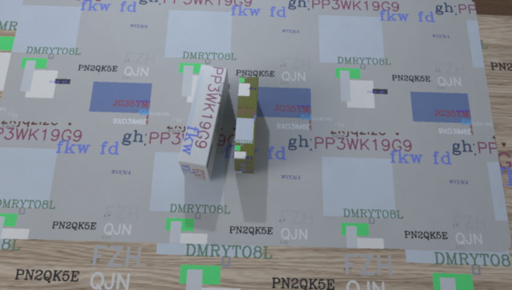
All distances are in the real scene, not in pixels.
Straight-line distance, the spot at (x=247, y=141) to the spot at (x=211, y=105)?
2 inches.
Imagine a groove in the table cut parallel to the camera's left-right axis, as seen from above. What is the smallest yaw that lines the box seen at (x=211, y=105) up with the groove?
80°.
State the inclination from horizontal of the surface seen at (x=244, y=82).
0°.
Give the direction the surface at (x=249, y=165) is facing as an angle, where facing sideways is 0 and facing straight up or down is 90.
0°.
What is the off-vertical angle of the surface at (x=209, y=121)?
90°.
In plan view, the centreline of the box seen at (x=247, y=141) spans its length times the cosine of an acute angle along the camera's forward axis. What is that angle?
1°.
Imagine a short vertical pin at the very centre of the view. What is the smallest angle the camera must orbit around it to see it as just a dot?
20°.
